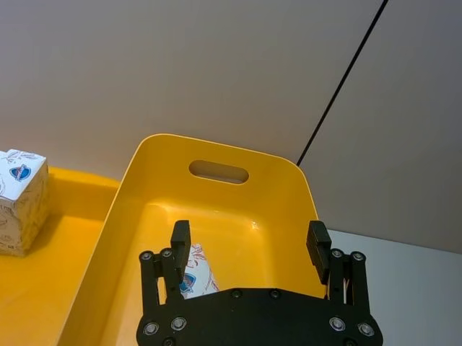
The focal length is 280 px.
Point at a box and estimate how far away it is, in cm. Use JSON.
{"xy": [23, 169], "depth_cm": 26.6}
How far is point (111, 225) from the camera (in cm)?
25.4
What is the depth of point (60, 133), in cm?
34.9
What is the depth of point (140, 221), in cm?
37.5
